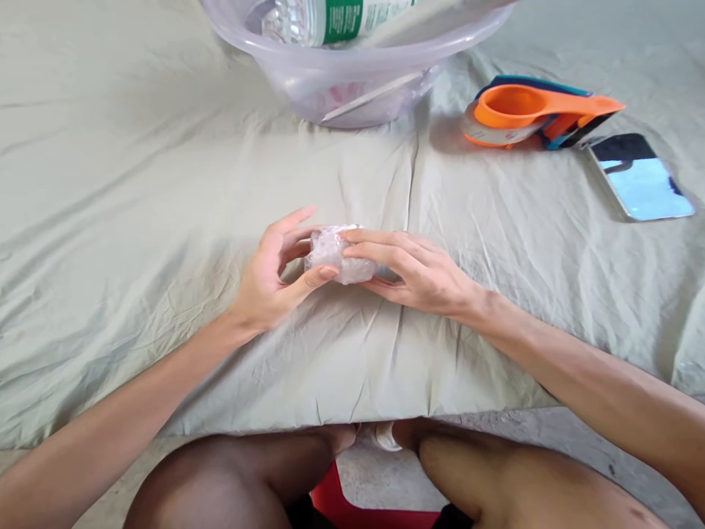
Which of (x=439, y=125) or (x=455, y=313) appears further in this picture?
(x=439, y=125)

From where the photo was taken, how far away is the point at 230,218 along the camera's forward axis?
0.940 ft

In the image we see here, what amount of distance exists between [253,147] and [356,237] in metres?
0.285

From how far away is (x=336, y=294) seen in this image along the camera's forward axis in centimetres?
26.8

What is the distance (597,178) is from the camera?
339 millimetres

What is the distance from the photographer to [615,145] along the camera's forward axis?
1.124 feet

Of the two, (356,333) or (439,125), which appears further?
(439,125)

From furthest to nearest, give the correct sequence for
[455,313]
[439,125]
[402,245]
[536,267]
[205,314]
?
[439,125]
[536,267]
[205,314]
[455,313]
[402,245]

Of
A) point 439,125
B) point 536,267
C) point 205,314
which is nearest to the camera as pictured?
point 205,314

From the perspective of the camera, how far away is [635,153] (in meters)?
0.340

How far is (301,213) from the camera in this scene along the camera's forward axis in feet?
0.657

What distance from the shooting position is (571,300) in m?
0.290

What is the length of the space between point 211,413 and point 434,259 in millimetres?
294

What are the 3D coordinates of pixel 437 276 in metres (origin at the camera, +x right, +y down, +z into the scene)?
(0.064, 0.012, 0.185)

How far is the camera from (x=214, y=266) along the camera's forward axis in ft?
0.880

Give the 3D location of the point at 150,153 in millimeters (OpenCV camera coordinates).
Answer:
(-293, -214, 309)

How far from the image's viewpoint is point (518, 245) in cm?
30.4

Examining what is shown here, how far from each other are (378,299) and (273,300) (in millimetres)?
124

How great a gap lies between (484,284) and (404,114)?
346mm

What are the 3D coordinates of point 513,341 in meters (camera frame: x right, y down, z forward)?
(0.146, 0.093, 0.228)

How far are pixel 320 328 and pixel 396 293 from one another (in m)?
0.102

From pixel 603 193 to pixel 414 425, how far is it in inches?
23.71

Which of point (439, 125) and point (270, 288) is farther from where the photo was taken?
point (439, 125)
